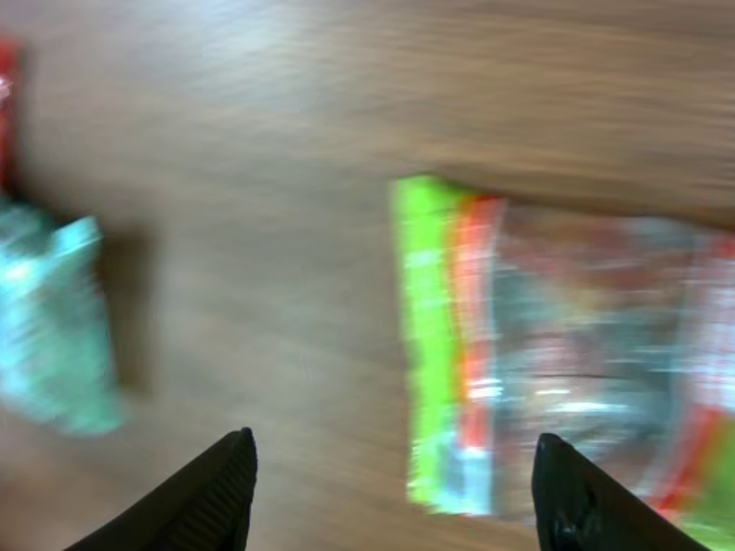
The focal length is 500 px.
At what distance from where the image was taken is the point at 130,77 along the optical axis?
202 millimetres

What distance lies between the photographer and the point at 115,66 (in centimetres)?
20.3

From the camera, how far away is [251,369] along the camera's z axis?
23.8 centimetres

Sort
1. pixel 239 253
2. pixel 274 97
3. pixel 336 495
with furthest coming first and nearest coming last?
pixel 336 495, pixel 239 253, pixel 274 97

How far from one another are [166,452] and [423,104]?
23.7 cm

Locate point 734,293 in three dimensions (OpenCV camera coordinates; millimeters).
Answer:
(119, 6, 154)

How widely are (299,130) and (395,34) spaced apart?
4.9 centimetres

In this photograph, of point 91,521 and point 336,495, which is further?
point 91,521

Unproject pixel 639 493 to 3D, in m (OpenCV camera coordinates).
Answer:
(0.108, 0.087, 0.191)

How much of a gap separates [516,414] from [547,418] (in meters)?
0.012

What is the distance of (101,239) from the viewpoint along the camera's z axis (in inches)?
9.46

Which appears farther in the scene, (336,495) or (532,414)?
(336,495)

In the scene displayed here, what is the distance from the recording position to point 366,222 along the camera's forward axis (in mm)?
190

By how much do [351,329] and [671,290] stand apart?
0.396 ft

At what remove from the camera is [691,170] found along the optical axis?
0.146m

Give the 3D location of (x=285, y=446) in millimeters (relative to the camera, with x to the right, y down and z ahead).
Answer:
(-40, 85, 250)

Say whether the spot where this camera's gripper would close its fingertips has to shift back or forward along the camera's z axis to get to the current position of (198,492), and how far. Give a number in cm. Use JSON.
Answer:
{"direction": "back", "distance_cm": 2.4}

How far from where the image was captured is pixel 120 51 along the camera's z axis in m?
0.200

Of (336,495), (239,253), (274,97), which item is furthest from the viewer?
(336,495)

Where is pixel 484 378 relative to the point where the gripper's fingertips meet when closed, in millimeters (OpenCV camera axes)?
(42, 7, 102)

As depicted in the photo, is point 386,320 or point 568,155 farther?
point 386,320

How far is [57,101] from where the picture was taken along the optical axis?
219 millimetres

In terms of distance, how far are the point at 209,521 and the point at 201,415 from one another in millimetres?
202

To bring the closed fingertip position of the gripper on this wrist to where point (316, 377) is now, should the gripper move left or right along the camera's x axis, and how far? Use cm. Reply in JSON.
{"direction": "left", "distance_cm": 2.8}

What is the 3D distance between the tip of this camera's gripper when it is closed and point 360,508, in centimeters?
17.4

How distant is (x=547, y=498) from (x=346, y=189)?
5.20 inches

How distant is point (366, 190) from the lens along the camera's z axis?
0.185 meters
